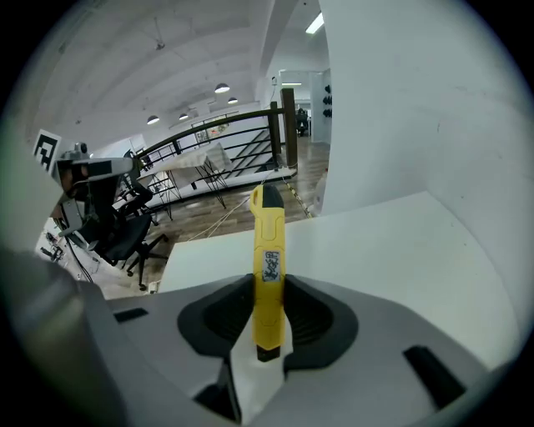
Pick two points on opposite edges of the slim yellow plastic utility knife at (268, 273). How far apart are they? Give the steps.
Actual size ~ 2.5 cm
Opposite edges: (254, 273), (285, 273)
Apparent size = 285 - 254 = 31 px
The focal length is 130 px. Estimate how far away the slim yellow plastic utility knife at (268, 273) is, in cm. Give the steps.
Distance from the camera = focal length * actual size / apparent size = 130 * 2.5 / 31 = 10.5 cm
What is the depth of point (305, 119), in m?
4.095
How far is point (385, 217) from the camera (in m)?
0.181
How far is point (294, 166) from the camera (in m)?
2.006
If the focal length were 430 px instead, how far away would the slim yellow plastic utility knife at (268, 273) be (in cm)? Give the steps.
Distance from the camera = focal length * actual size / apparent size = 430 * 2.5 / 31 = 34.7 cm
